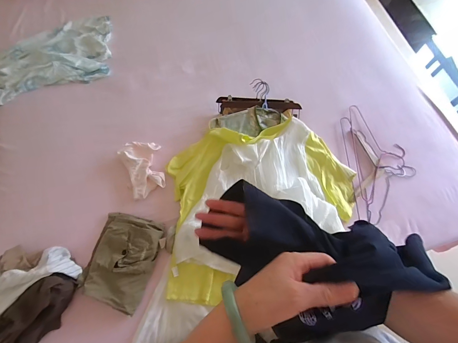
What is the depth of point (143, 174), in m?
0.93
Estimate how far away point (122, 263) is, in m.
0.81
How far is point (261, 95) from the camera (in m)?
0.98
